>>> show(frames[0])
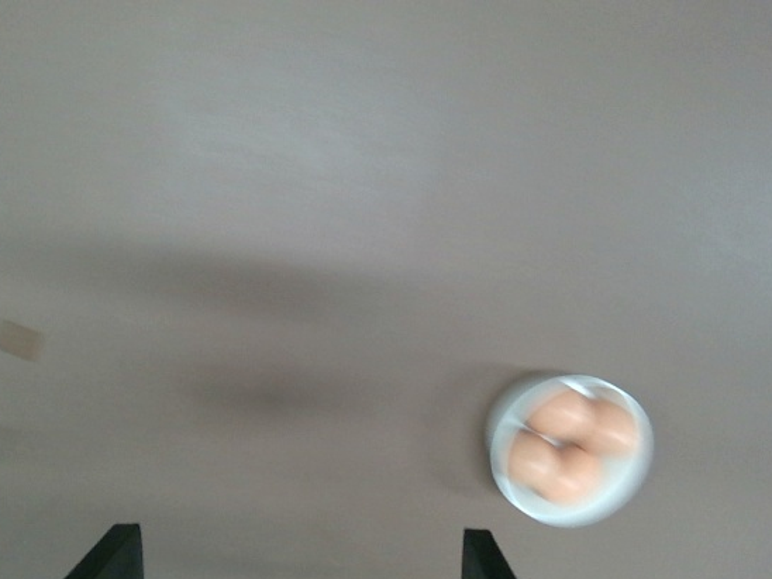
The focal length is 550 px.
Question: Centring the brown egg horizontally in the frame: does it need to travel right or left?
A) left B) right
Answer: A

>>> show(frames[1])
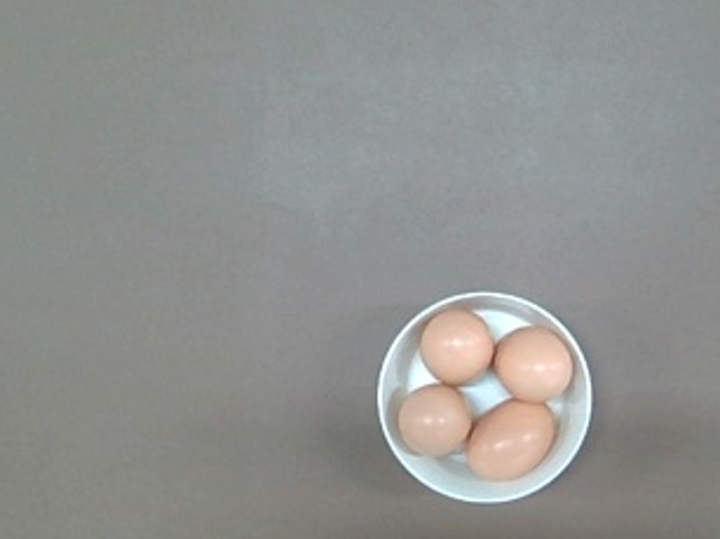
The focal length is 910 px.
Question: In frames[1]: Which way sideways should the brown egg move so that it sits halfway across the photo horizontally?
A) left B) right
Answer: A

